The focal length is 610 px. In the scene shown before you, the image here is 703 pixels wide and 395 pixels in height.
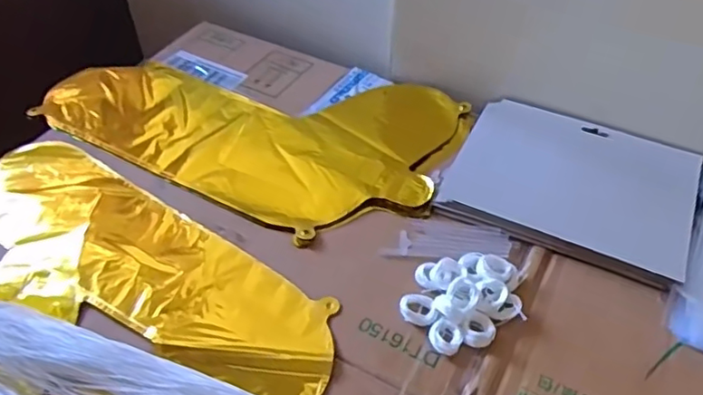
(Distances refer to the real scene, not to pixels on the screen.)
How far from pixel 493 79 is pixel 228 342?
15.93 inches

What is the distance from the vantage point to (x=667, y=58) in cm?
65.3

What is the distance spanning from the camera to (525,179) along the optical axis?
565 millimetres

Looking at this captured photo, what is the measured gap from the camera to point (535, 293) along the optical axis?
48.7cm

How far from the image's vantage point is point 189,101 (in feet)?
2.160

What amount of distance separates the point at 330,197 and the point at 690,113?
0.409 meters

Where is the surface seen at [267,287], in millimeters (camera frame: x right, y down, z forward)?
(-67, 72, 485)

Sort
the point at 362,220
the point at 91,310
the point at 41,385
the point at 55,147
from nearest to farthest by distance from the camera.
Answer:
the point at 41,385 → the point at 91,310 → the point at 362,220 → the point at 55,147

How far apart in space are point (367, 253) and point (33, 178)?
0.335 metres

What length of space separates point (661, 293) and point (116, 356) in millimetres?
418

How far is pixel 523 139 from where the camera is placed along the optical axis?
602 millimetres

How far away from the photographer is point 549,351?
1.482 feet

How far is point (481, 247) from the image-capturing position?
1.699 ft

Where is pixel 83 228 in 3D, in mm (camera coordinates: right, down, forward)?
(-235, 27, 536)

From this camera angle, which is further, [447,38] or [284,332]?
[447,38]

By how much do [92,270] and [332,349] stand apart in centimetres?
20.8

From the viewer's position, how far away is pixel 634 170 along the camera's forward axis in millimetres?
571

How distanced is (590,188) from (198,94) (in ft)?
1.360

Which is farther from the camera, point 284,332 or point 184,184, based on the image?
point 184,184

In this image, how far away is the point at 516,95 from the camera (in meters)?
0.677

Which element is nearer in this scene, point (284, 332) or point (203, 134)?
point (284, 332)

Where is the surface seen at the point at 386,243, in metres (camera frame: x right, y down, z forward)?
(0.030, 0.039, 0.519)

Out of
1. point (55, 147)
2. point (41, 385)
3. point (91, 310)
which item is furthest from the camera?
point (55, 147)
